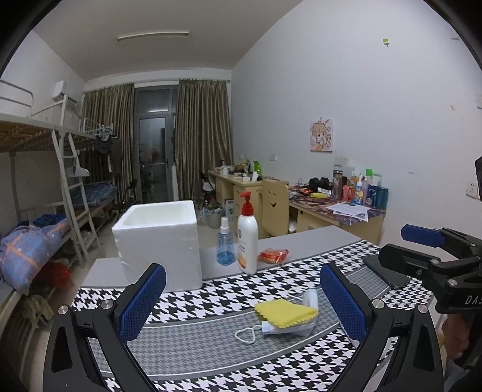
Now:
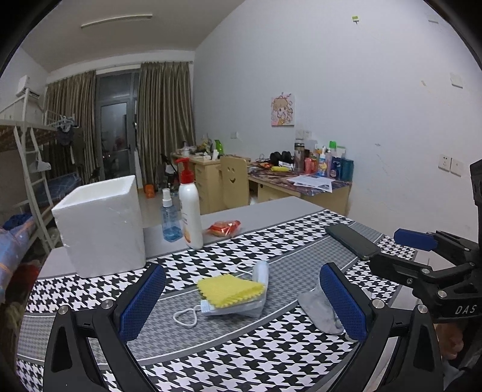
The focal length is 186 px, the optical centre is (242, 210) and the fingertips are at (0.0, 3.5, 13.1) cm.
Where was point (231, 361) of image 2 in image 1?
[284, 372]
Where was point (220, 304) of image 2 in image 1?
[283, 325]
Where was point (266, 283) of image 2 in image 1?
[317, 309]
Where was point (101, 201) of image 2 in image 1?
[169, 228]
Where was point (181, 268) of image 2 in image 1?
[237, 291]
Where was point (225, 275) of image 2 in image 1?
[278, 299]
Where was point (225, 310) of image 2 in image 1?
[283, 330]
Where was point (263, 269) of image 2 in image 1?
[314, 296]
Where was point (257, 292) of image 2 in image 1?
[311, 316]
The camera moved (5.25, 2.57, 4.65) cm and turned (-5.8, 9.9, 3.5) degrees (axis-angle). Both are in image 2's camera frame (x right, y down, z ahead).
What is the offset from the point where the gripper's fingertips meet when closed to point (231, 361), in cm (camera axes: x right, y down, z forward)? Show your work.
Match in image 1: (284, 372)
Lens distortion: too large to triangulate
Estimated depth ≈ 16.8 cm
Right of the camera ≈ -1.3 cm
Down from the camera ≈ 18.2 cm
Offset = (right, down, depth) - fingertips = (-1.3, 18.2, 16.8) - (0.0, 3.5, 13.1) = (-1.3, 14.7, 3.7) cm
Is that point where the fingertips would close? no
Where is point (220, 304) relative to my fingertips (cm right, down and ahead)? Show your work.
Match in image 1: (283, 325)
Lens distortion: too large to triangulate
Estimated depth ≈ 19.4 cm
Right of the camera ≈ -2.6 cm
Down from the camera ≈ 10.8 cm
Offset = (right, down, depth) - fingertips = (-2.6, 10.8, 19.4) - (0.0, 3.5, 13.1) = (-2.6, 7.3, 6.3) cm
Is that point where the fingertips would close? no
